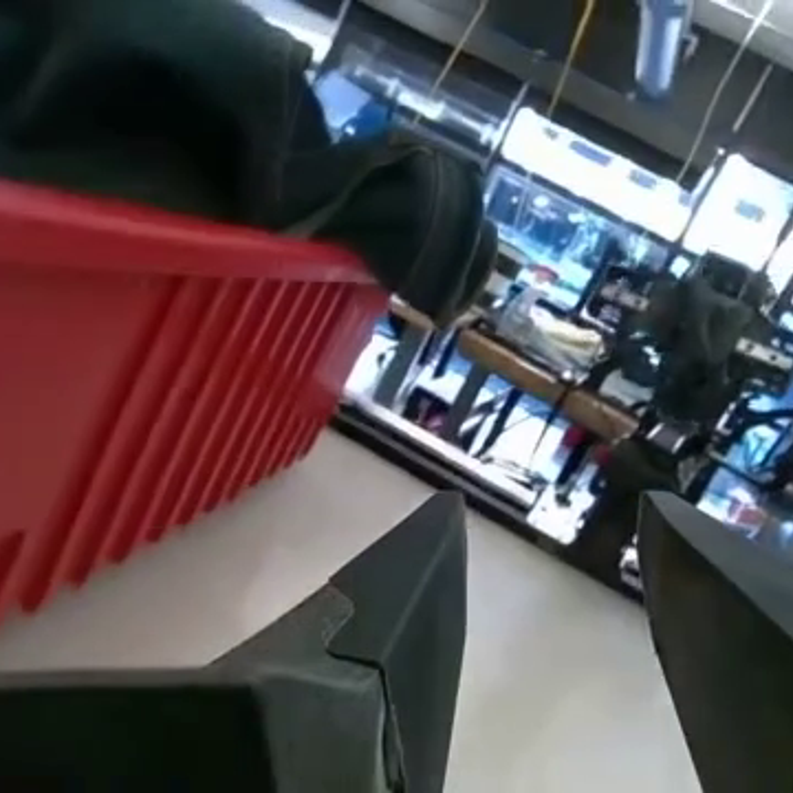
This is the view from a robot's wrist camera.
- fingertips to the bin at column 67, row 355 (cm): 21.6
